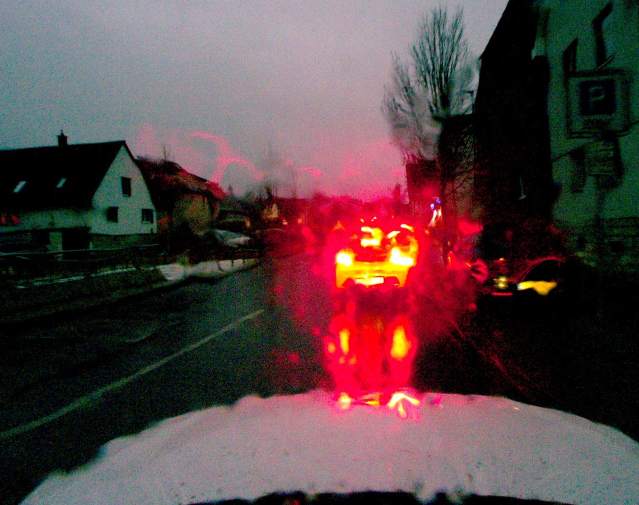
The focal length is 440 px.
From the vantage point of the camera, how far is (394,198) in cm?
4122

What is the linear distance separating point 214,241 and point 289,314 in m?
16.5

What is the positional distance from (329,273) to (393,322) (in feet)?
5.58

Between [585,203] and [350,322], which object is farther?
[585,203]

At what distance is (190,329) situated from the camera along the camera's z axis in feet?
24.1

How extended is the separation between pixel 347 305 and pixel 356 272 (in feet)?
2.39

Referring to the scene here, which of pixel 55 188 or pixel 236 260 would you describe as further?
pixel 55 188

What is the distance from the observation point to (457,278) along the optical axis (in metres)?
9.51

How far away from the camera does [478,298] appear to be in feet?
24.6

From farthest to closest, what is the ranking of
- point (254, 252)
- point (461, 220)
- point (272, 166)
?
point (272, 166), point (461, 220), point (254, 252)

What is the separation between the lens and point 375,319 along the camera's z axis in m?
9.43

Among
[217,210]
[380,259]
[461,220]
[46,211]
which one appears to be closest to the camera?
[380,259]

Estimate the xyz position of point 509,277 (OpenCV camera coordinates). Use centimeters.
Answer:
(318, 42, 710)

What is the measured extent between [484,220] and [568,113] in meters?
16.7

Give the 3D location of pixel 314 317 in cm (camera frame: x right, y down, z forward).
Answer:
(-8, 115, 802)

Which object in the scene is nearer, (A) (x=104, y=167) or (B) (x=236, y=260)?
(B) (x=236, y=260)

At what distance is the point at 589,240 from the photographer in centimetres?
1093

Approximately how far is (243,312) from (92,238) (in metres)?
29.5

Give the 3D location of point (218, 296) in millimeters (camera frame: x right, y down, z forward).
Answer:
(-2428, 1060, 11061)

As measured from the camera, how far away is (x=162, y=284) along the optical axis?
1289cm

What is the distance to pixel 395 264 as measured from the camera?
9.50 metres

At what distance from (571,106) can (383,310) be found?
208 inches

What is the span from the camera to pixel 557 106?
5.81 metres
